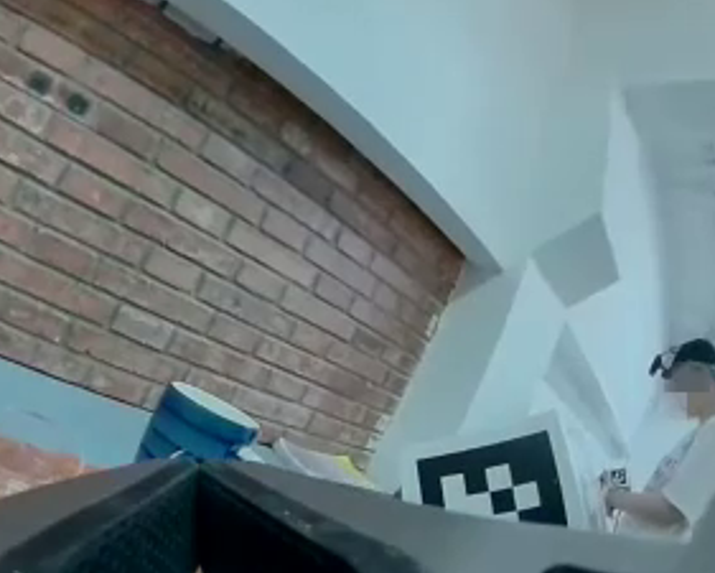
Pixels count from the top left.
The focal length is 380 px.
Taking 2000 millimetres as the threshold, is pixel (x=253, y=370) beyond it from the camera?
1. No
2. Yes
1
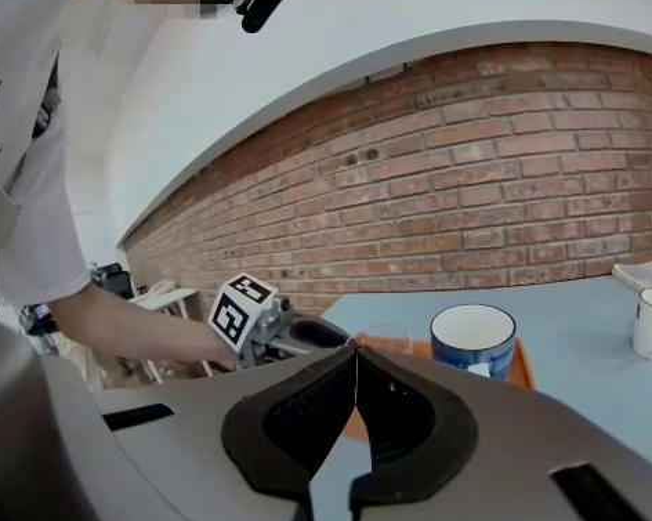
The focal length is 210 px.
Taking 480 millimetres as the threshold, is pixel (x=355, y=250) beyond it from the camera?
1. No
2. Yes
2
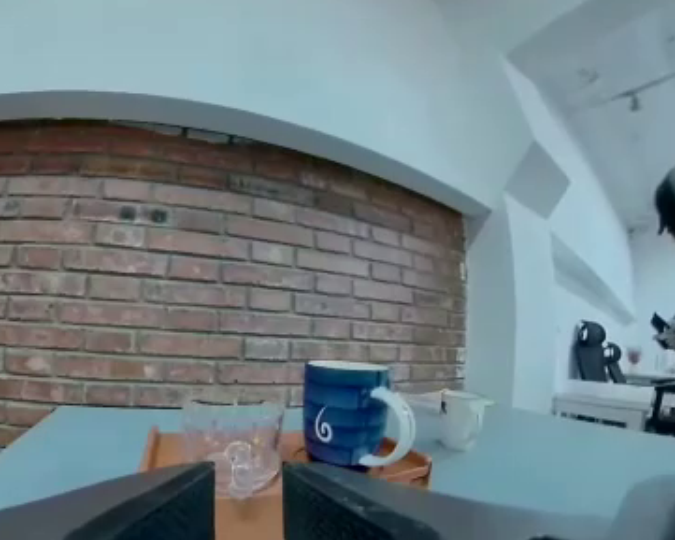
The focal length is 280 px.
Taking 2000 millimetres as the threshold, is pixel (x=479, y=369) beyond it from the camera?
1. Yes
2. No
2
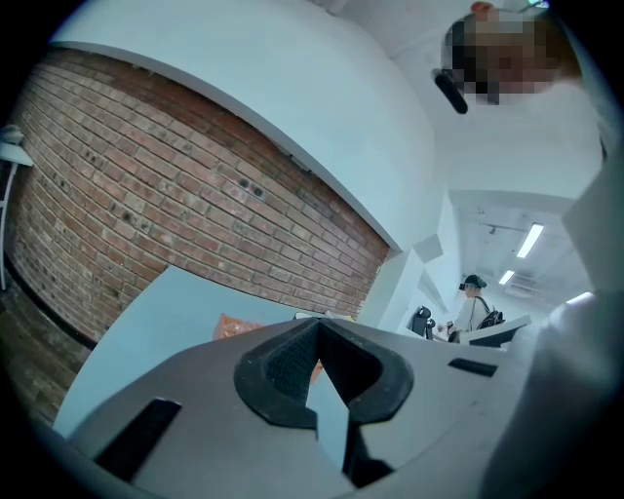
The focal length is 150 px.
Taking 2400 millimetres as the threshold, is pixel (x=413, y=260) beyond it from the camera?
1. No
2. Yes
1
